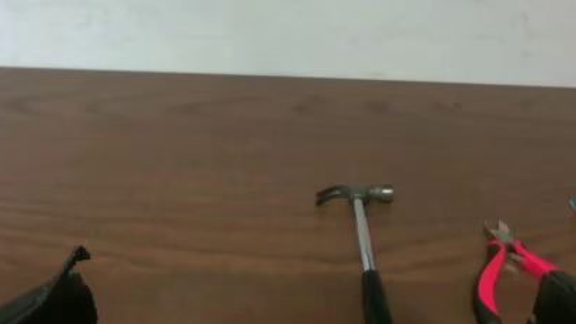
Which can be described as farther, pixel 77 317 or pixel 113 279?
pixel 113 279

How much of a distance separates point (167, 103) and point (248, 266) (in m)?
0.277

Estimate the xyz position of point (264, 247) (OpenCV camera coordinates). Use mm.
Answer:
(-17, 63, 349)

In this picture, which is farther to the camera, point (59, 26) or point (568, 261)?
point (59, 26)

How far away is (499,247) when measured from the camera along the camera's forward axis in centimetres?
33.9

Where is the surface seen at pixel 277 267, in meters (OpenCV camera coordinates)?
(-0.007, 0.074, 0.333)

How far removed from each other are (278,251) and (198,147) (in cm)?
16.5

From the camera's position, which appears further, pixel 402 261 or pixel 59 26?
pixel 59 26

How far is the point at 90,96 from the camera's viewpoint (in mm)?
554

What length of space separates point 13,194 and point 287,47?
34.7cm

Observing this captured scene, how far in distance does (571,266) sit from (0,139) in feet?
1.713

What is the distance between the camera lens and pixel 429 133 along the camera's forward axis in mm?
496

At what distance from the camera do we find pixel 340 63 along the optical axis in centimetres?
60.1

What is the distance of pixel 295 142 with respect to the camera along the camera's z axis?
1.565ft

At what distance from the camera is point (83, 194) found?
15.72 inches

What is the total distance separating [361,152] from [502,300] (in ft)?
0.653

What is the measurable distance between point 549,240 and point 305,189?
201mm

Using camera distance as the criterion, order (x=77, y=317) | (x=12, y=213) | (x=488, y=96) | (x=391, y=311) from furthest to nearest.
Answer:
(x=488, y=96)
(x=12, y=213)
(x=391, y=311)
(x=77, y=317)

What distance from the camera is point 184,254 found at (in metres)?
0.341

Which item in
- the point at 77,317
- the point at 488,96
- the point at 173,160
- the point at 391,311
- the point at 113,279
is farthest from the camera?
the point at 488,96

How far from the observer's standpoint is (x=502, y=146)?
0.475 metres

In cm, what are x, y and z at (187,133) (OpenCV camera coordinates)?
(-10.4, -3.0, 48.7)

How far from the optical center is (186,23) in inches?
22.76
